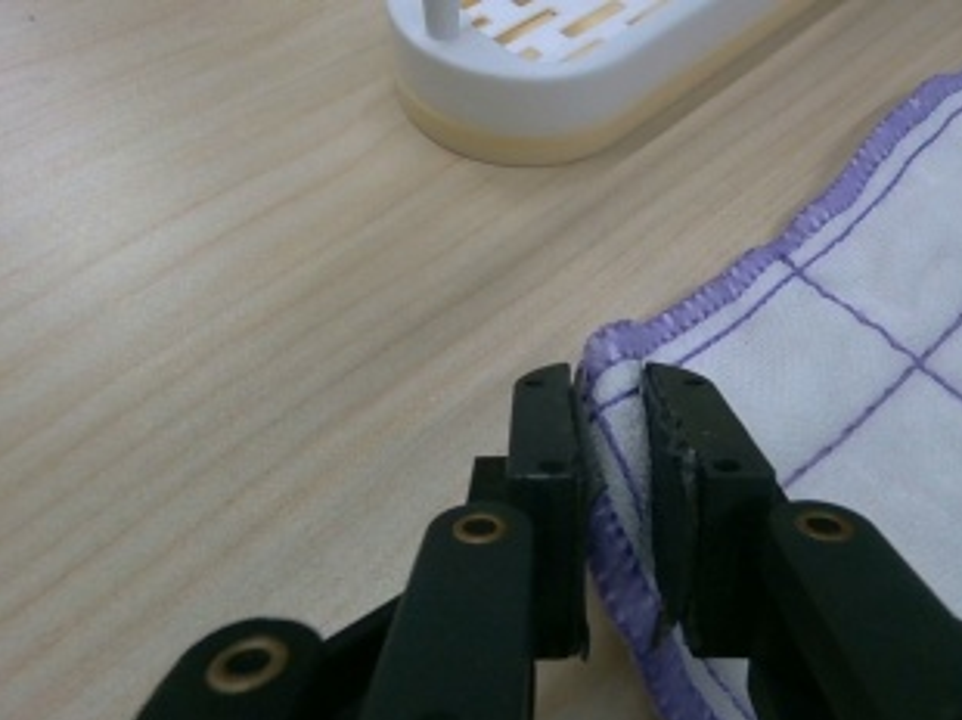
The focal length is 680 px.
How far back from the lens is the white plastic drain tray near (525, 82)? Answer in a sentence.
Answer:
The camera depth at the white plastic drain tray near (525, 82) is 14.2 centimeters.
